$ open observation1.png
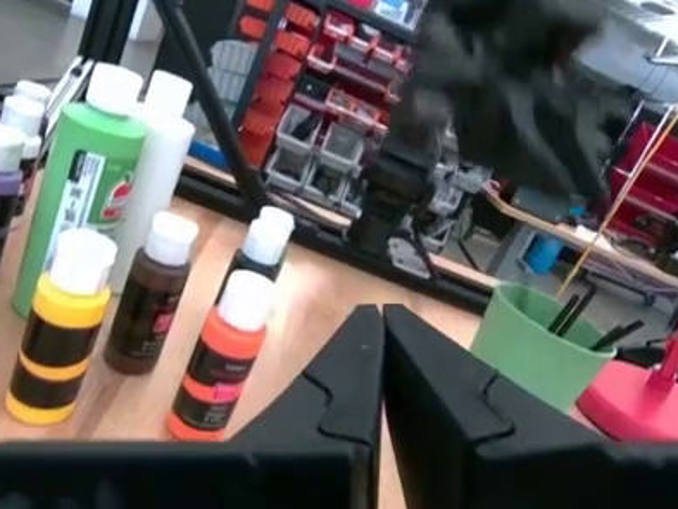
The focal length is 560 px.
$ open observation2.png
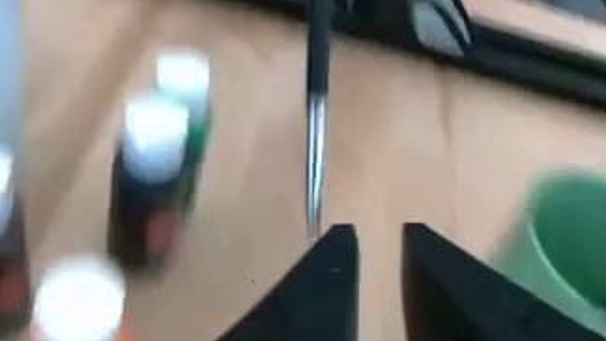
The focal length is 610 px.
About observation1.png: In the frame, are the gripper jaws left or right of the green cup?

Left

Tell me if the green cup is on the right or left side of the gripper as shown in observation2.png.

Right

